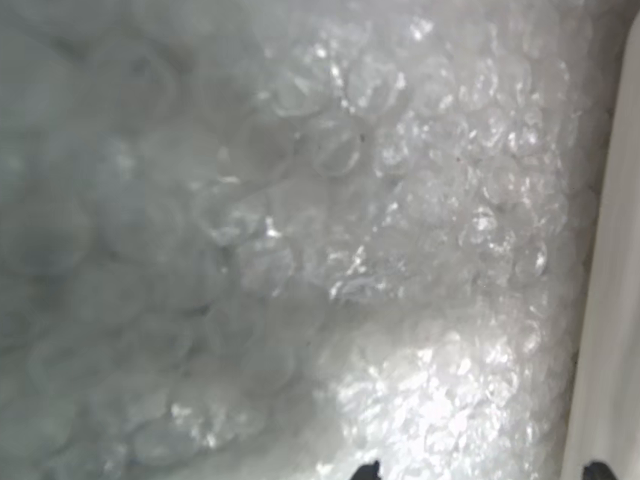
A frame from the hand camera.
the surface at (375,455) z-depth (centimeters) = 12
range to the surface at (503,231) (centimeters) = 10
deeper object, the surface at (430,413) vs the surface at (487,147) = surface at (430,413)
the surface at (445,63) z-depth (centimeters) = 9
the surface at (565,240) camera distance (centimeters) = 11
